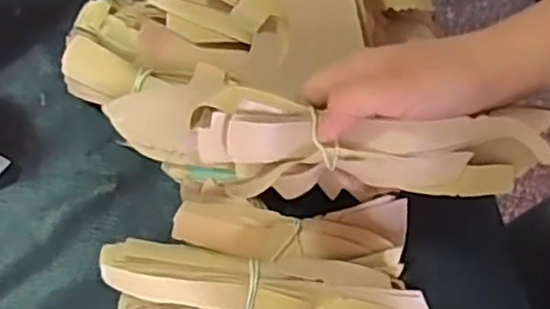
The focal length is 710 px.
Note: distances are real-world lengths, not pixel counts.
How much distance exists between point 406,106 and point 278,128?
68 millimetres

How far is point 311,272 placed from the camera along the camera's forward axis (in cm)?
43.8

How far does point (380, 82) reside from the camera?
35.1 centimetres

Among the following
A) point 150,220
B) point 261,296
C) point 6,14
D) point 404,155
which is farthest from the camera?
point 6,14

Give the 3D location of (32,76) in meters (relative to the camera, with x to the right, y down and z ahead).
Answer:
(-0.173, -0.056, 0.515)

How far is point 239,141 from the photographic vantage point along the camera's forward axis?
0.374 m

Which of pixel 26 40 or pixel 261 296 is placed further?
pixel 26 40

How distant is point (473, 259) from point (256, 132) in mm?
192

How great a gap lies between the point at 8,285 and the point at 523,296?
1.113ft

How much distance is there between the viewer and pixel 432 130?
1.197 feet

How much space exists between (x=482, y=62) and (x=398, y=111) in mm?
48

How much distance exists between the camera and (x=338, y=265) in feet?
1.447

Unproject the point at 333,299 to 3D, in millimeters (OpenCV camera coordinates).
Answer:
(36, 88, 428)

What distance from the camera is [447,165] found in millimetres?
380

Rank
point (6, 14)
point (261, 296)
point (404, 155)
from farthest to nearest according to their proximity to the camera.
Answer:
point (6, 14), point (261, 296), point (404, 155)

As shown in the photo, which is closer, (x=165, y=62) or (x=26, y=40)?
(x=165, y=62)

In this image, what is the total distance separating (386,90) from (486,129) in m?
0.059

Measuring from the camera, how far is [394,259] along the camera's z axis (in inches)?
17.77

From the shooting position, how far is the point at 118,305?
0.454m

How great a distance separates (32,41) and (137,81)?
0.383ft

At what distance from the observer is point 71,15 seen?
0.532 meters

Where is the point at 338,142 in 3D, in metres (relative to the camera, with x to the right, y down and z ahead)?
(0.034, -0.007, 0.376)

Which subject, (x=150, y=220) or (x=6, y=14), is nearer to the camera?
(x=150, y=220)
